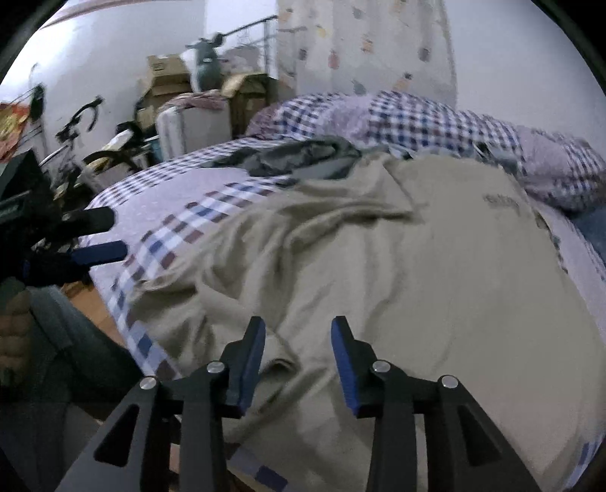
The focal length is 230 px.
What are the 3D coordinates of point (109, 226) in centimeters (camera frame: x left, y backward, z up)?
(13.0, -12.0, 2.5)

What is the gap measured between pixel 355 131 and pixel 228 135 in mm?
922

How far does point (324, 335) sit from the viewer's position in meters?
0.174

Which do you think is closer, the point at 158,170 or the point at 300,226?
the point at 300,226

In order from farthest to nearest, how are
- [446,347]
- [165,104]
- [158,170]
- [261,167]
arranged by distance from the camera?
[165,104]
[158,170]
[261,167]
[446,347]

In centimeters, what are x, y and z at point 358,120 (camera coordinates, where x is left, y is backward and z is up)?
(-23.5, -77.5, 56.3)

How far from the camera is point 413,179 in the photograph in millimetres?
415

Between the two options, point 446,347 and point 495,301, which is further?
point 495,301

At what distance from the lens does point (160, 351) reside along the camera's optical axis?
210 millimetres

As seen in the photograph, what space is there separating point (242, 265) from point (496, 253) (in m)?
0.331

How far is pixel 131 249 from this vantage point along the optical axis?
1.024 feet

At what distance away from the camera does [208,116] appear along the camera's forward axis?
112.8 cm

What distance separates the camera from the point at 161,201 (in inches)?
15.89

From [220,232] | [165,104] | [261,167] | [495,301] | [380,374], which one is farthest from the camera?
[165,104]

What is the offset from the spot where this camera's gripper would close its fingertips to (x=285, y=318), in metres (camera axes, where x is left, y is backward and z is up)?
(0.013, -0.062, -0.010)

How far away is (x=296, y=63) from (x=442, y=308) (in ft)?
5.784

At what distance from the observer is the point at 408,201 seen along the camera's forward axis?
1.111 feet

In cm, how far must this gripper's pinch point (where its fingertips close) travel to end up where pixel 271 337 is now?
5.4

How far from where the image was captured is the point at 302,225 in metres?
0.254

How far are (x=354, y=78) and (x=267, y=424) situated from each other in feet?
5.236

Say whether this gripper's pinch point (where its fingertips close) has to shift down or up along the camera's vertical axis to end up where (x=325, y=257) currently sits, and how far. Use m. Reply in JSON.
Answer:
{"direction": "up", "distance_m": 0.043}

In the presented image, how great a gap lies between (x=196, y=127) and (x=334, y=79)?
90.7 centimetres

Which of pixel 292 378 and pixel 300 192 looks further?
pixel 300 192

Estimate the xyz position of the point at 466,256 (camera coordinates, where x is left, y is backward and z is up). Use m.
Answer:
(-0.207, -0.236, 0.009)

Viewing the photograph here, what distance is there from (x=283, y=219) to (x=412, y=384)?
0.693 ft

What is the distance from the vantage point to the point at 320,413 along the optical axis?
127mm

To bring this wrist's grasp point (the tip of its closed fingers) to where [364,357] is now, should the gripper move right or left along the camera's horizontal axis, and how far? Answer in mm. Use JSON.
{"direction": "right", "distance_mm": 24}
